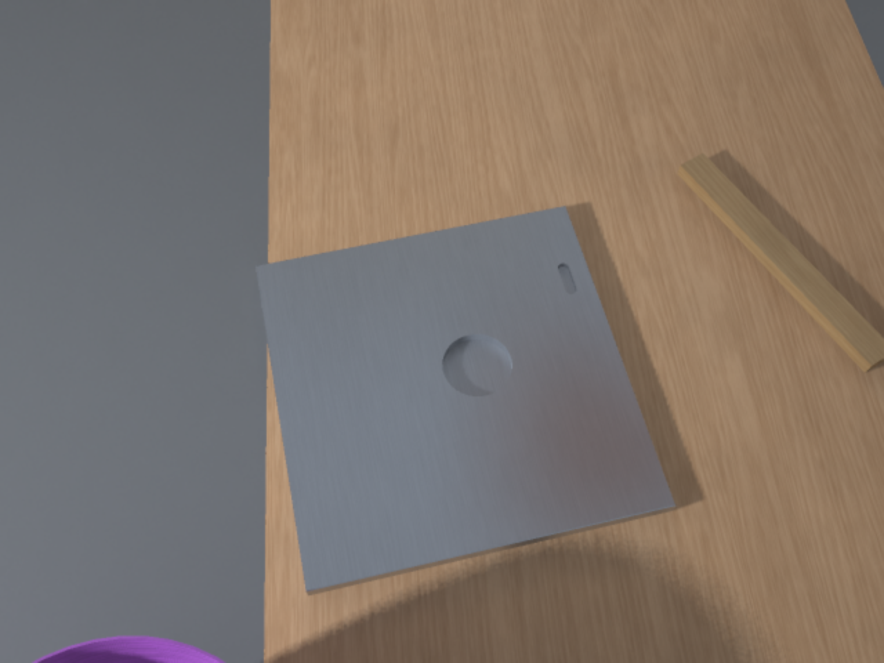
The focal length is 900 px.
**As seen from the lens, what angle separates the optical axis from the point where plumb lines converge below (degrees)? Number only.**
29

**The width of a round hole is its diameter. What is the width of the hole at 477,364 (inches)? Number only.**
1.5

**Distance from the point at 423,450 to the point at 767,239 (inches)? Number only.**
9.2

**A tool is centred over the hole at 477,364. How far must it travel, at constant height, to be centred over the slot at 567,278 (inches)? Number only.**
2.9

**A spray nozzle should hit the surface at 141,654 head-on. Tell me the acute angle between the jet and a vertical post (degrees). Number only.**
83

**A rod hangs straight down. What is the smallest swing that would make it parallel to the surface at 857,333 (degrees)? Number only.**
90

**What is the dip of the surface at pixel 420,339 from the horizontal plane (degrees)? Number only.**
0

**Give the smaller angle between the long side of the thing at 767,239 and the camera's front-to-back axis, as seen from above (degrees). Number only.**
31

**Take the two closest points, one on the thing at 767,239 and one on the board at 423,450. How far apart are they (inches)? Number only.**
3.0

